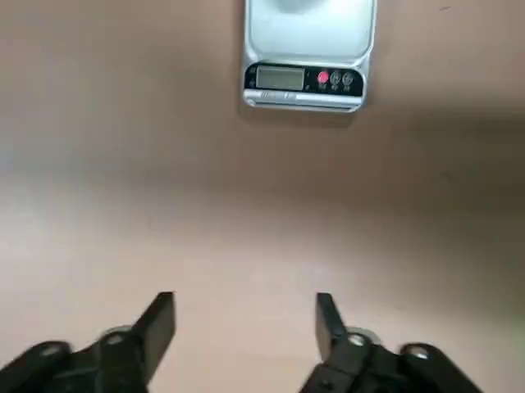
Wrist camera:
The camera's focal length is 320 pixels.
Q1. Robot, how far forward along the gripper's axis is the scale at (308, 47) from your fingertips in inches?
A1. 8.8 in.

Q2. how far to the red button from the fingertips
(Unit: inches)
A2. 11.9 in.

Q3. Measure the sideways offset of the scale from the jaws. (Unit: inches)
A3. Right: 2.1 in.

Q4. image from the wrist: is it up or down to get on the scale
A4. Up.

